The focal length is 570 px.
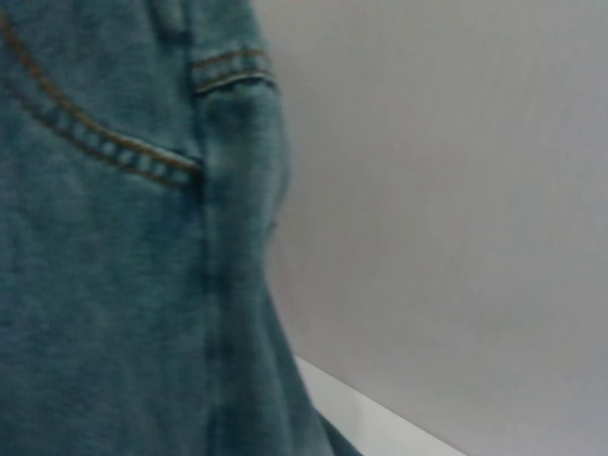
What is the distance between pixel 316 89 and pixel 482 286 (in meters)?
0.120

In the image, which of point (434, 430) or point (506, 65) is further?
point (434, 430)

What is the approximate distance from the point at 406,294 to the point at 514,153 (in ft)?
0.294

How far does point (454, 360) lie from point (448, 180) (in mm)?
95

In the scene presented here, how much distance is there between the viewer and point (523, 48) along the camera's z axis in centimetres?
22.0

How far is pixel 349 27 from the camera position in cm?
25.7

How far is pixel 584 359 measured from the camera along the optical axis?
0.839 ft

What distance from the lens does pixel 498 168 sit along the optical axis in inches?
9.41

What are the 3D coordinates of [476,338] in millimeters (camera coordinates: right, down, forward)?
(79, 52, 276)

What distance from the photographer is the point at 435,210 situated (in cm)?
26.0

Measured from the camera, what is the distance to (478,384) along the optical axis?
285 mm

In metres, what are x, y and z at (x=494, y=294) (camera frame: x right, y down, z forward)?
(0.083, 0.029, 0.262)

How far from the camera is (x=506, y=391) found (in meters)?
0.279

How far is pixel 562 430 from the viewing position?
271mm

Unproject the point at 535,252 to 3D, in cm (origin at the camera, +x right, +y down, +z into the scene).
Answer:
(9.5, 1.0, 24.6)

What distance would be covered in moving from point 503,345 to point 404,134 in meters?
0.109

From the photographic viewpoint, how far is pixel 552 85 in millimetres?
218

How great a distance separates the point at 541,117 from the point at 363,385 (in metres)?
0.178

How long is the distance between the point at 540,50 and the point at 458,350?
143mm
